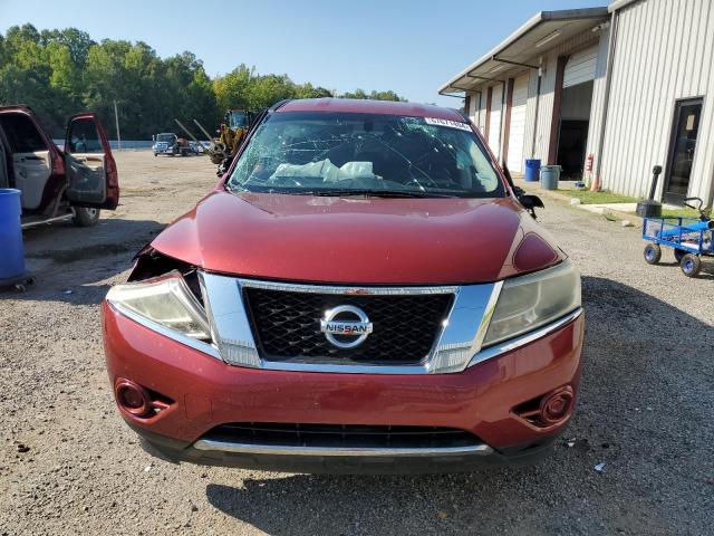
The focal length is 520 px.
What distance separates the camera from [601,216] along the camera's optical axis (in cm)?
1134

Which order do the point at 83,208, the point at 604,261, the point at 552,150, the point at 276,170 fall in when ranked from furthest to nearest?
the point at 552,150, the point at 83,208, the point at 604,261, the point at 276,170

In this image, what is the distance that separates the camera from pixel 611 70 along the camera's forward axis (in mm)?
14656

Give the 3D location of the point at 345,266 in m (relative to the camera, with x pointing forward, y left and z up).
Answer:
(1.93, 0.04, 0.01)

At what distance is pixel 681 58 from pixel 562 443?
39.4ft

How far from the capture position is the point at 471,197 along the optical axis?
296 cm

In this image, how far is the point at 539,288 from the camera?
2086 millimetres

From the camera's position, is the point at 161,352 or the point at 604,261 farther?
the point at 604,261

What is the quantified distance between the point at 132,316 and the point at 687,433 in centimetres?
299

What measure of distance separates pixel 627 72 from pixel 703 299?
419 inches

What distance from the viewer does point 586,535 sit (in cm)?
216

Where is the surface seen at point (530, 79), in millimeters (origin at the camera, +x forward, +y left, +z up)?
(21828, -7286, 7895)

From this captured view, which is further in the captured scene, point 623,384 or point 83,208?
point 83,208

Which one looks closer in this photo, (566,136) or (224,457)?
(224,457)

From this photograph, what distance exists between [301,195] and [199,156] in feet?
151

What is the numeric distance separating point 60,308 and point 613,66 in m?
15.1

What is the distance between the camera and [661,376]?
3627mm

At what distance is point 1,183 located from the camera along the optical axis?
8.16 meters

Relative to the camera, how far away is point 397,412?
1843 mm

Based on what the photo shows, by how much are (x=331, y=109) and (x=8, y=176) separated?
697 cm

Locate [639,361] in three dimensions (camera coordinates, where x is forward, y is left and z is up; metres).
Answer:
(3.86, -2.10, -0.69)

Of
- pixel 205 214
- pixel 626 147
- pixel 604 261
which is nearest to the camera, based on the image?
pixel 205 214

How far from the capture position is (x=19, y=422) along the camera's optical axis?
9.82 feet
